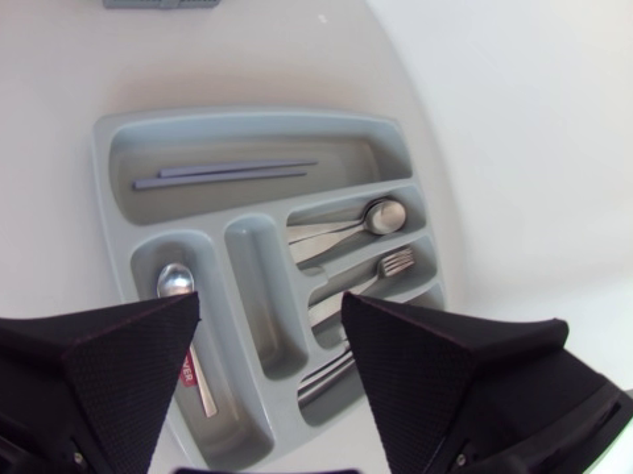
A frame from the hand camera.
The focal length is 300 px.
additional distance the point at 450,294 beyond the point at 396,208	6.3 in
estimated depth of the point at 356,125	13.1 in
camera-to-point at 412,261 distance	15.4 in
straight-line distance the point at 412,261 to the point at 396,208	3.0 in
the point at 470,266 compared to the point at 65,87, nearer	the point at 65,87
straight-line distance the point at 65,87 to the point at 238,13	9.5 in
the point at 238,13 depth from viewpoint	11.6 in
